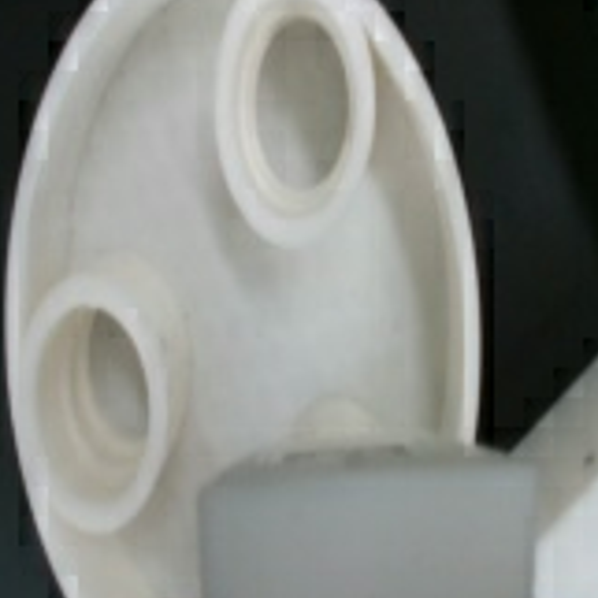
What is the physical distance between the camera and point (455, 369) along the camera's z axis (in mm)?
141

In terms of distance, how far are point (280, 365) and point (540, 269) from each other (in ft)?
0.22

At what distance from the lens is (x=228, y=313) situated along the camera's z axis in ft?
0.49

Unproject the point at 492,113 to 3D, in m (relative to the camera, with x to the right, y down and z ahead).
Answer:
(0.046, -0.025, 0.140)

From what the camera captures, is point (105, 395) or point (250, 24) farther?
point (105, 395)

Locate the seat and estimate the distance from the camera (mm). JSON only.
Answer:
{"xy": [161, 183], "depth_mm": 149}

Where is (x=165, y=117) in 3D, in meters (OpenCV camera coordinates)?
(-0.033, -0.025, 0.147)

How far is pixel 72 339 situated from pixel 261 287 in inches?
1.91

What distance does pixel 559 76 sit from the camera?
137 millimetres

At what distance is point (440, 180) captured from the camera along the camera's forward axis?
13.5cm

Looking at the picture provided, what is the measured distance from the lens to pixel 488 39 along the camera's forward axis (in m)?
0.14

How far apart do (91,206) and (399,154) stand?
3.08 inches

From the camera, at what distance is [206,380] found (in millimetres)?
153

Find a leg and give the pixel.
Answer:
(377, 585)

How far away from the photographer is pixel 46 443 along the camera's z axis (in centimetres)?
14.6

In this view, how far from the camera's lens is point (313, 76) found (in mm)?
140

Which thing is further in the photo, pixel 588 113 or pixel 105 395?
pixel 105 395
